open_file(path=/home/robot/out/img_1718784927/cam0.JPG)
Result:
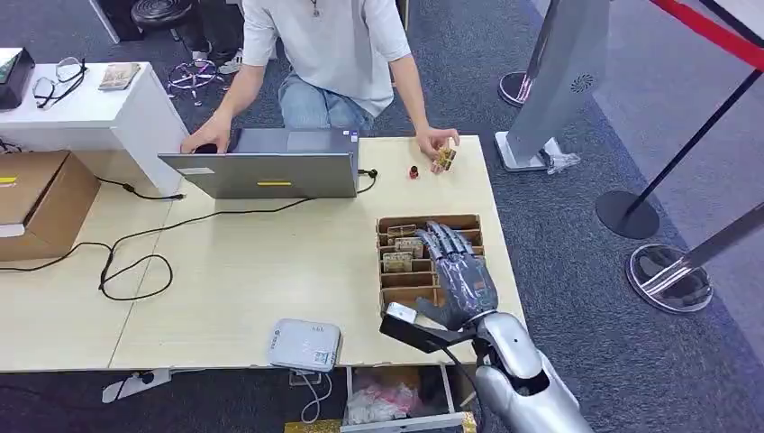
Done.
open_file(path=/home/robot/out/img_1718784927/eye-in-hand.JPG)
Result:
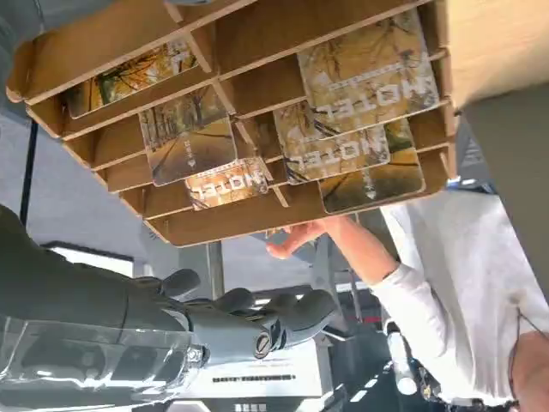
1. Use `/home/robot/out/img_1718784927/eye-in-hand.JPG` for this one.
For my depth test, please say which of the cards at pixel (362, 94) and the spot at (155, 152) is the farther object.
spot at (155, 152)
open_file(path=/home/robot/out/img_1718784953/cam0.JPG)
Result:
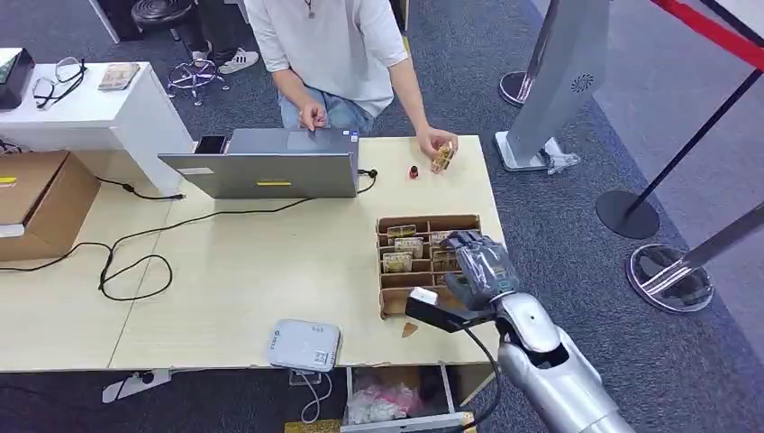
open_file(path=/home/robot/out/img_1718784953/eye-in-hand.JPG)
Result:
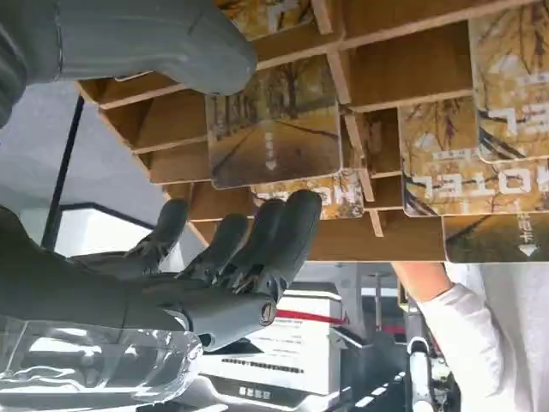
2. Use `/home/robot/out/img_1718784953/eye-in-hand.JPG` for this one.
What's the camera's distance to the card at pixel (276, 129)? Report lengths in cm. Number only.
14.4
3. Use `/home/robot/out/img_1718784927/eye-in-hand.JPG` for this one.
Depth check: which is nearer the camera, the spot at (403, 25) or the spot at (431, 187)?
spot at (403, 25)
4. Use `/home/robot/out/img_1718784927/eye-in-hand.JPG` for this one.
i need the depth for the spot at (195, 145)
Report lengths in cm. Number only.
20.3
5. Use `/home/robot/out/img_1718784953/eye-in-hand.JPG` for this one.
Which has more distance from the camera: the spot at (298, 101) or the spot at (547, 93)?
spot at (298, 101)
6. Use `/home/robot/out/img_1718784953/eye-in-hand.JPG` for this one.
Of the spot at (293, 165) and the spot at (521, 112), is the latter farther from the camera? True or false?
false
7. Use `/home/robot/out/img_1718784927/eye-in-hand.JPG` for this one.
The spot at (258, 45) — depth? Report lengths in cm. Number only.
17.7
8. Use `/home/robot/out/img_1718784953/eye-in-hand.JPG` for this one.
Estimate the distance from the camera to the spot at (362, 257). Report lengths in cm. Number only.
18.9
